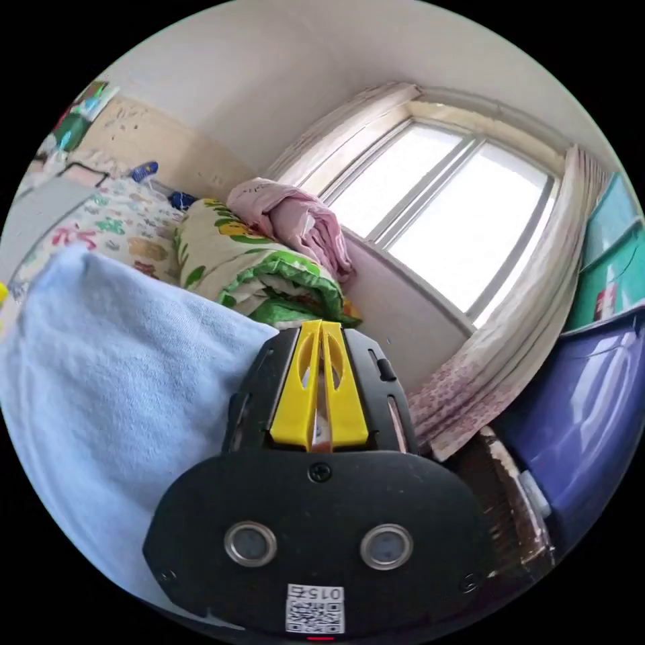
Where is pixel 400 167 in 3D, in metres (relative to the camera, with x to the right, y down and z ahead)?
(0.794, -1.638, 1.458)

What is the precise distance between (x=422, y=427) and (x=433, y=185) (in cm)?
187.0

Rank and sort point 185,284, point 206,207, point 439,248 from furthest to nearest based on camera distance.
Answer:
point 439,248
point 206,207
point 185,284

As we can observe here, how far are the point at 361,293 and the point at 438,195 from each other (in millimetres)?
1197

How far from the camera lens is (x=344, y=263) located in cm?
107.0

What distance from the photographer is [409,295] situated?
1.017m

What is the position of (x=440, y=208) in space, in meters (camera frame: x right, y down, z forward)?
(0.967, -0.972, 1.214)

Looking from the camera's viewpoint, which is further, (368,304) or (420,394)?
(368,304)

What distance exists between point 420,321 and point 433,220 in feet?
3.085

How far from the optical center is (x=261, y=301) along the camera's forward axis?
0.678m

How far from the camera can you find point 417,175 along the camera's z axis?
134.5 cm

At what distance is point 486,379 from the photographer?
1.661ft

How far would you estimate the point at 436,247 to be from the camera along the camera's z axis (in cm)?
120.3

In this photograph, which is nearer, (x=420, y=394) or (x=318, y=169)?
(x=420, y=394)

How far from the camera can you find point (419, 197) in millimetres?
1315

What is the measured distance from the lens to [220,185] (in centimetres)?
174.5

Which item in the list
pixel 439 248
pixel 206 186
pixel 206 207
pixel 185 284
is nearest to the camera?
pixel 185 284

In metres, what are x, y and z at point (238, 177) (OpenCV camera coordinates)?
(-1.070, -1.881, 1.817)

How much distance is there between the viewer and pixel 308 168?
4.650ft

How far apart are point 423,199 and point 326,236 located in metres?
1.162

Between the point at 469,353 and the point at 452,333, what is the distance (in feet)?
0.874

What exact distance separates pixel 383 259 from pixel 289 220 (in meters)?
0.689

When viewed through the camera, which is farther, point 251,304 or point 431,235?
point 431,235
